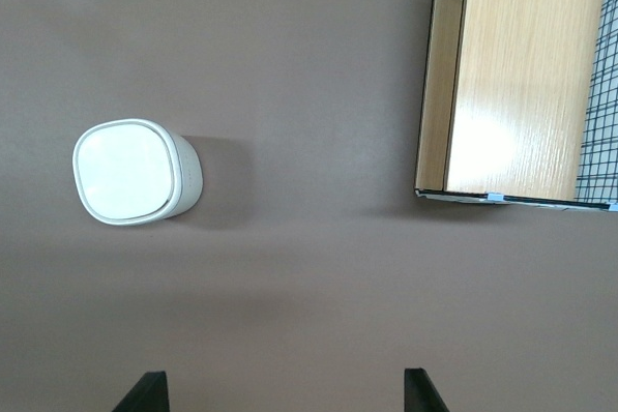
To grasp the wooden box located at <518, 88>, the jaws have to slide right.
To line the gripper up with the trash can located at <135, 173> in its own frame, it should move 22 centimeters to the left and 8 centimeters up.
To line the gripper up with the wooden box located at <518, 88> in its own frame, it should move 24 centimeters to the right and 18 centimeters up.
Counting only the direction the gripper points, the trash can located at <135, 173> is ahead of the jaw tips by 36 centimeters.
